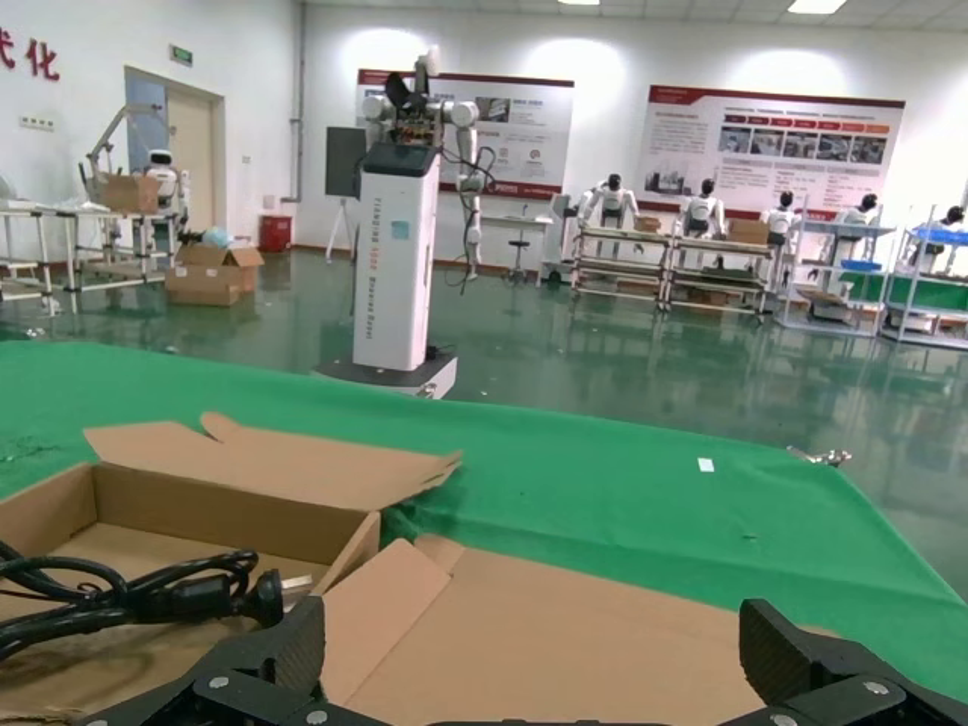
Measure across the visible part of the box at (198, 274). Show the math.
Real size: about 72.2 cm
Endpoints: (167, 272), (256, 278)
Apparent size = sqrt((256 - 167)^2 + (278 - 272)^2) = 89 px
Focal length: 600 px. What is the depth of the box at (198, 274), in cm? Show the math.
Distance = focal length * real size / apparent size = 600 * 72.2 / 89 = 486.7 cm
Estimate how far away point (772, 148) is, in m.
6.113
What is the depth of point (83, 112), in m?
4.855
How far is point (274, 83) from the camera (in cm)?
659.7
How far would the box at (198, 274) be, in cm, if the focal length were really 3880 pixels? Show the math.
Distance = focal length * real size / apparent size = 3880 * 72.2 / 89 = 3147.6 cm
